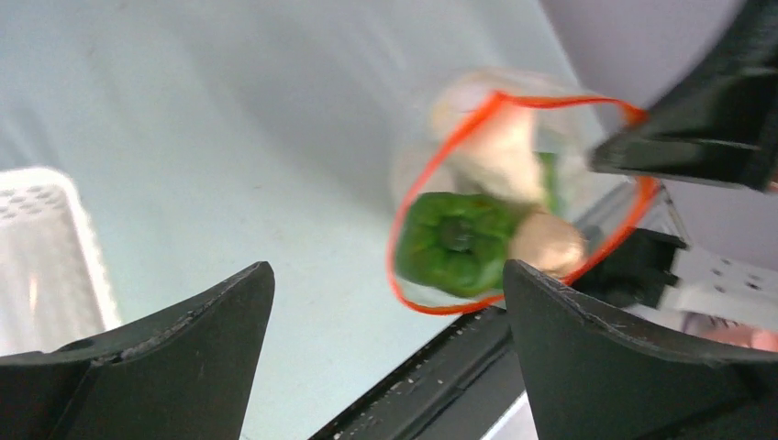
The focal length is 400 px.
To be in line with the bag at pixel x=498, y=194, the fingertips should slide 70 mm right.
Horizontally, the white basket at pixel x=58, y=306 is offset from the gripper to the left.
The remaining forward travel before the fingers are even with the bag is 94 mm.
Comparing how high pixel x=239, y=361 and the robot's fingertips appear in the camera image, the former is lower.
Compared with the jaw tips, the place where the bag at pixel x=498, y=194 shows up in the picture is higher.
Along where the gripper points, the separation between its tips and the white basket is 69 mm.
